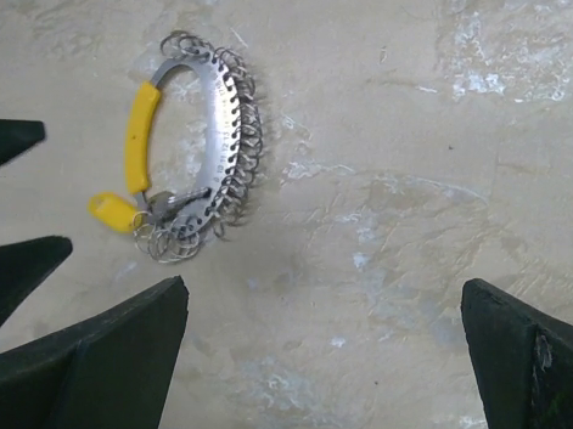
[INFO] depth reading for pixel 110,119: 0.376 m
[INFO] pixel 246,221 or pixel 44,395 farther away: pixel 246,221
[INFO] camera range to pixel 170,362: 0.138 m
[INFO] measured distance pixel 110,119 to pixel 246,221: 0.140 m
